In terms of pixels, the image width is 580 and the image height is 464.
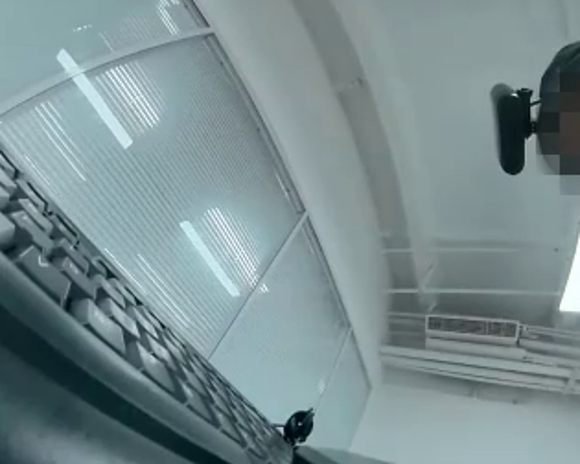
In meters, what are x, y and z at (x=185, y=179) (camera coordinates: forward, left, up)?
(1.045, 0.392, 0.215)

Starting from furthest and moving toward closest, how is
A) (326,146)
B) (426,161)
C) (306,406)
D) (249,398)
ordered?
(426,161), (326,146), (306,406), (249,398)

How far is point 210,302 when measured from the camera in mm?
1053

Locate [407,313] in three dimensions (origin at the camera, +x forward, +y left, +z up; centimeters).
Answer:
(322.6, -145.0, -91.9)

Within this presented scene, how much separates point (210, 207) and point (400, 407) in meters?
2.92

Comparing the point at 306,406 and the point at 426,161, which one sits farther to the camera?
the point at 426,161

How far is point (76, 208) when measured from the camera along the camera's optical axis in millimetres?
680

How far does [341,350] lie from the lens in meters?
2.09

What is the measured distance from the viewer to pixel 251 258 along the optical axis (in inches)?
51.41

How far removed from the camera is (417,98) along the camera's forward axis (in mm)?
2148

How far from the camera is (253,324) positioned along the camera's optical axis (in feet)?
4.08

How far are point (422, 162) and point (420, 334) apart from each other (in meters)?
1.99

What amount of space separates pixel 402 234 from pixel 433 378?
171.0cm

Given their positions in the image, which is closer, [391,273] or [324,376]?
[324,376]

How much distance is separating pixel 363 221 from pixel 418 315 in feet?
4.80

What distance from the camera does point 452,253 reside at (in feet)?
9.00

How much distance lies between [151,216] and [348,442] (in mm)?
2691

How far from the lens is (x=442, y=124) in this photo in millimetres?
2175

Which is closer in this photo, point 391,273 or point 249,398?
point 249,398

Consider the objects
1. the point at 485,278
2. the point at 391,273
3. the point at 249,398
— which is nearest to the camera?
the point at 249,398

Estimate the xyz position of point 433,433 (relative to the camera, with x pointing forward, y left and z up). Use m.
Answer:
(2.312, -1.617, -1.955)

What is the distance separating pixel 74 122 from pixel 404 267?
3.17m

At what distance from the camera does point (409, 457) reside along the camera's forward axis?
213.1cm
